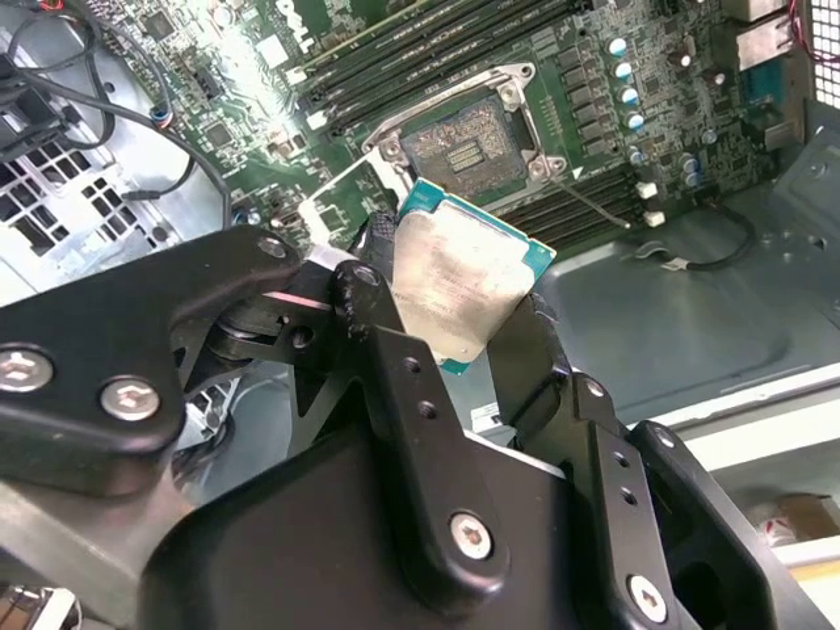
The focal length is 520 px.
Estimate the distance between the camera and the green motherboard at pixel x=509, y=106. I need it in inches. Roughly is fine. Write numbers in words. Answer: Eleven inches.
